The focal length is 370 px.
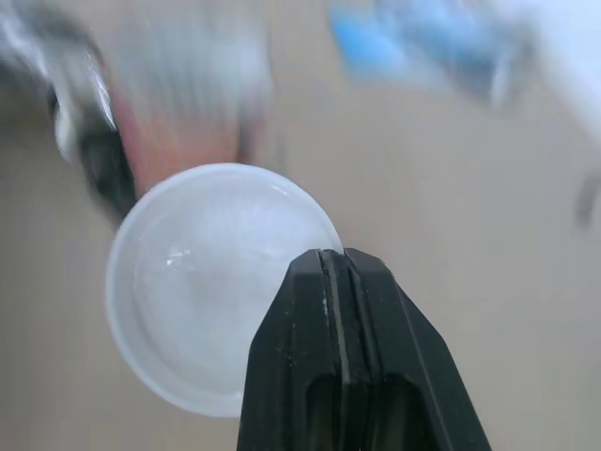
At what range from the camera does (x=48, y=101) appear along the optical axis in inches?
10.99

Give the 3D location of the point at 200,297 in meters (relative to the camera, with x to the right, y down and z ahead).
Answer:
(-0.032, 0.022, 0.112)

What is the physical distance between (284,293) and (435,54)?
0.491 metres

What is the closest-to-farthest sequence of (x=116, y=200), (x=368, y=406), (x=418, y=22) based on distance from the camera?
1. (x=368, y=406)
2. (x=116, y=200)
3. (x=418, y=22)

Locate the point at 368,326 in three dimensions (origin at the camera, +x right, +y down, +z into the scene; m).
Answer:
(0.011, 0.017, 0.063)

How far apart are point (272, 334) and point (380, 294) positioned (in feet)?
0.071

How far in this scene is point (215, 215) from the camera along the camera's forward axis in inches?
4.39

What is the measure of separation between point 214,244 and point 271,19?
0.396 metres

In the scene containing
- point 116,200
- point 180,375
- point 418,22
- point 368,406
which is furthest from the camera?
point 418,22

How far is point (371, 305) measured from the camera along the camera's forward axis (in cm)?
6.6

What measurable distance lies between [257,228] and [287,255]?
0.013m

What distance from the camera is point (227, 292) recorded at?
114mm

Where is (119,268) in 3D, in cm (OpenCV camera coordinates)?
(-5.2, 1.2, 10.2)

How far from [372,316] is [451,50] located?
1.609 feet

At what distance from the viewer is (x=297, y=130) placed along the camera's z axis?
0.342m

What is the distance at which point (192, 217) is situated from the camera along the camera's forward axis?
0.361 ft

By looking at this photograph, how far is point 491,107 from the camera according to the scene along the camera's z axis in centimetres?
43.8

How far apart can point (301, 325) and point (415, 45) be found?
1.633 feet

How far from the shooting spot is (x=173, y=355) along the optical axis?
0.106 meters

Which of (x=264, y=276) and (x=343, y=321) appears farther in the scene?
(x=264, y=276)

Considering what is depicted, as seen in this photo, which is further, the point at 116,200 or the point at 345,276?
the point at 116,200

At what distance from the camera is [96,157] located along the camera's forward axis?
269 mm

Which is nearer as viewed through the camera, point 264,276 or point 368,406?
point 368,406
